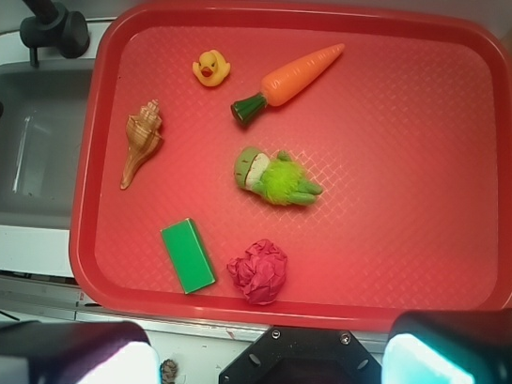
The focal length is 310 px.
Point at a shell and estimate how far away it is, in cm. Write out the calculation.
Location: (141, 143)
Edge pixels: (128, 144), (158, 146)
Span in the image = sqrt((158 - 128)^2 + (146 - 144)^2) = 30 px
Physical span: about 2.7 cm
Distance = focal length * physical span / span in the image = 310 * 2.7 / 30 = 27.9 cm
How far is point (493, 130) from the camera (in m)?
0.290
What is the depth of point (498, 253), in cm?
27.7
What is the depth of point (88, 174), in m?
0.285
